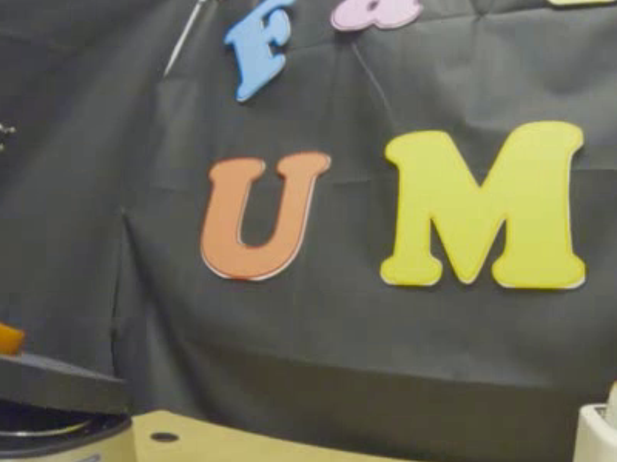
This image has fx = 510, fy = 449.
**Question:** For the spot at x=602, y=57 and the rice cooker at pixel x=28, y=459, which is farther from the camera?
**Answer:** the spot at x=602, y=57

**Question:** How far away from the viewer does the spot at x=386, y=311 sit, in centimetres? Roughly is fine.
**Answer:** 87 centimetres

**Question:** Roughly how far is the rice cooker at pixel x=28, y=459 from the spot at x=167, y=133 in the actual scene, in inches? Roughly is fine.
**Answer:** 46 inches

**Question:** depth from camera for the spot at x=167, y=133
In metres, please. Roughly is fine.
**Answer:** 1.37 metres

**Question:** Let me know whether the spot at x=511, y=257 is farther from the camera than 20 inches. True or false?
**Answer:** true

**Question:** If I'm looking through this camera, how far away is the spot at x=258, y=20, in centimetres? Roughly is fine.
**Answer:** 134 centimetres

